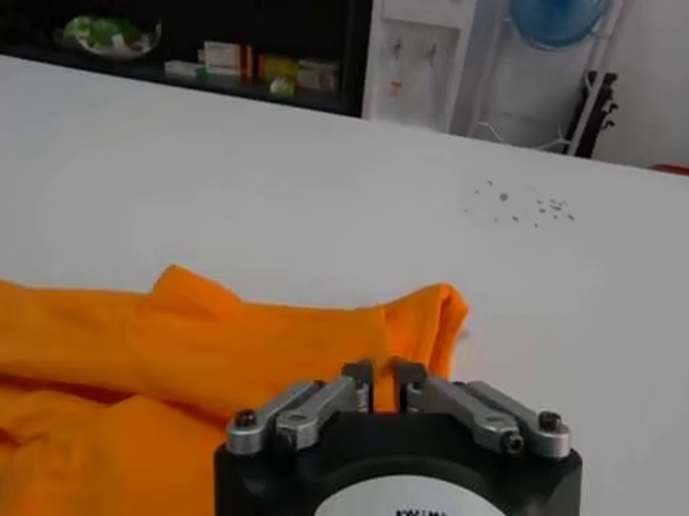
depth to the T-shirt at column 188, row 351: 10.8 inches
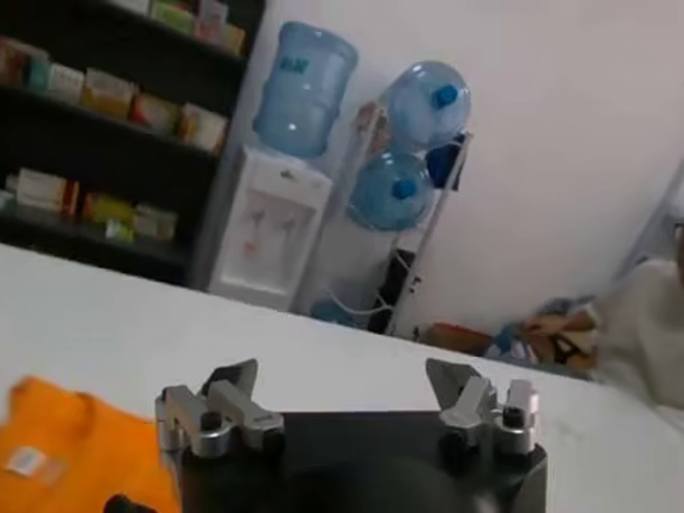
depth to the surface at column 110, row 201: 63.0 inches
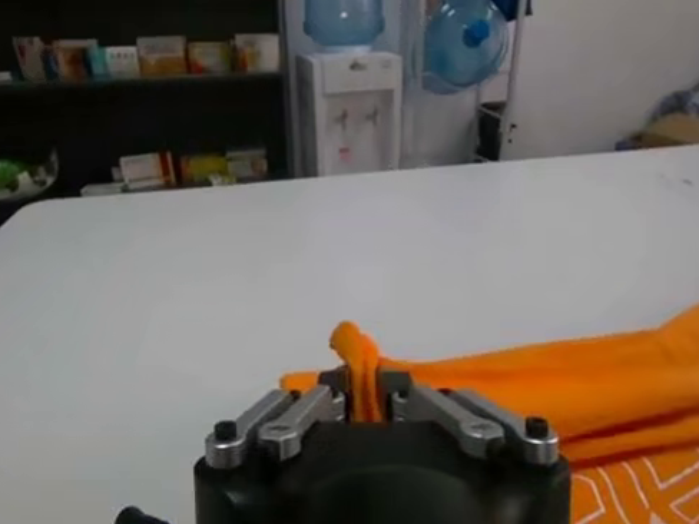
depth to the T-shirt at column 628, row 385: 10.3 inches
